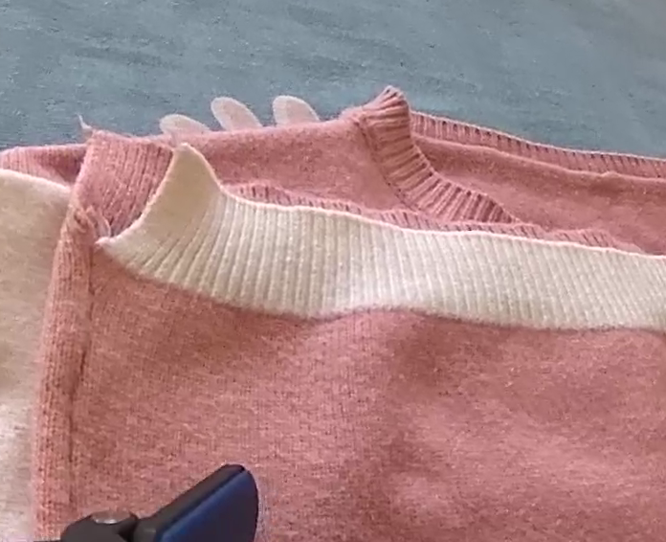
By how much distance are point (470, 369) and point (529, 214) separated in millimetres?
96

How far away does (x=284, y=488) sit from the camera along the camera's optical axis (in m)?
0.160

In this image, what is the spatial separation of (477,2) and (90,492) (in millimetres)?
327

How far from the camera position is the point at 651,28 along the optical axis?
0.450 meters

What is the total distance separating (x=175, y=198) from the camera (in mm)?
184

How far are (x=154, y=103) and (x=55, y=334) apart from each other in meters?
0.112

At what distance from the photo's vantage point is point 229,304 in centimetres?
18.1

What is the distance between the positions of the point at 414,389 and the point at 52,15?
0.190 m

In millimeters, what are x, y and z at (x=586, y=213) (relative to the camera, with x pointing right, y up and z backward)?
(106, 25, -289)

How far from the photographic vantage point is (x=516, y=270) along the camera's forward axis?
220 millimetres

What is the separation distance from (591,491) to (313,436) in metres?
0.080

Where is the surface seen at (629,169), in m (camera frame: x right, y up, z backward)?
(0.139, 0.050, -0.318)

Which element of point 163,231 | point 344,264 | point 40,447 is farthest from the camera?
point 344,264

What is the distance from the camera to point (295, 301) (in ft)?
0.626

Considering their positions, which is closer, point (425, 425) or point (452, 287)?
point (425, 425)

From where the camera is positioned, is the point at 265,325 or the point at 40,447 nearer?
the point at 40,447

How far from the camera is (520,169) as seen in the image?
28.3 centimetres

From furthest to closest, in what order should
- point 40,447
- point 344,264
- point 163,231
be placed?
point 344,264
point 163,231
point 40,447

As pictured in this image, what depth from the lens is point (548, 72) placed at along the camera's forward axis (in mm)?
352

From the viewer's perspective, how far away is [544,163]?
0.292 metres

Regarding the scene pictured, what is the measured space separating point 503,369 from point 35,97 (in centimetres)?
17.4

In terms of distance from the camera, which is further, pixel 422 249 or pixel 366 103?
pixel 366 103

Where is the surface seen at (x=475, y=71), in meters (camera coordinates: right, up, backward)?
(0.065, 0.096, -0.327)
